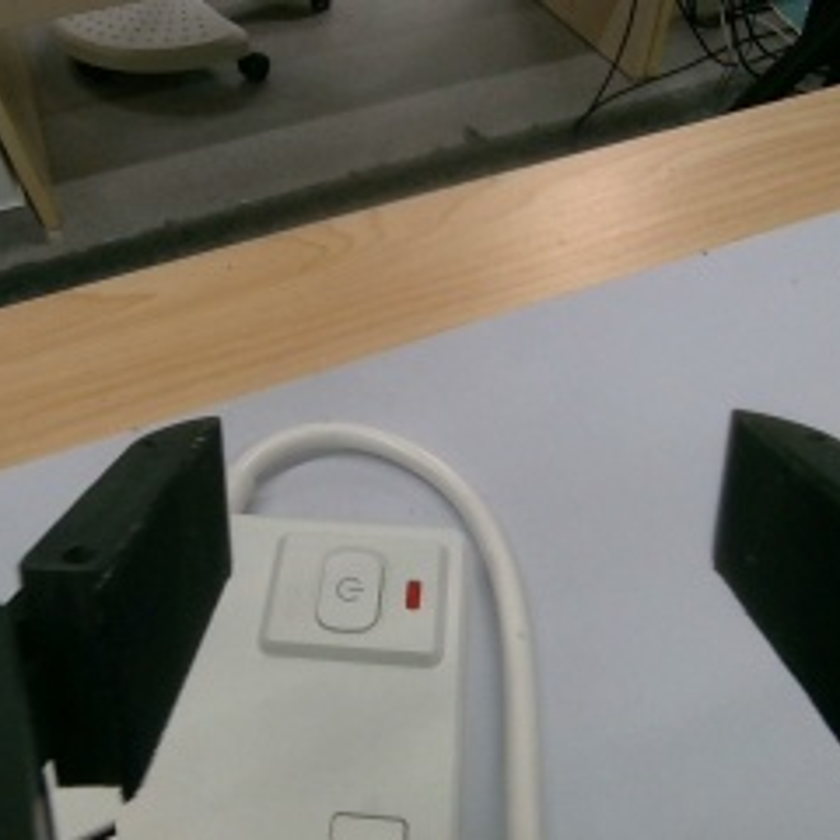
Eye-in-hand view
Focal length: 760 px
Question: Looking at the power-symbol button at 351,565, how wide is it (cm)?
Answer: 1.2cm

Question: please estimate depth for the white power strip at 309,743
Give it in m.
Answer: 0.148m

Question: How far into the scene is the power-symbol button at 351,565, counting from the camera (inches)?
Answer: 6.7in

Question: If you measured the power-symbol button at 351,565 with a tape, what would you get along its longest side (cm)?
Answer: 1.8cm

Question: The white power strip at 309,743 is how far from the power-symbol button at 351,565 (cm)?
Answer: 3.8cm

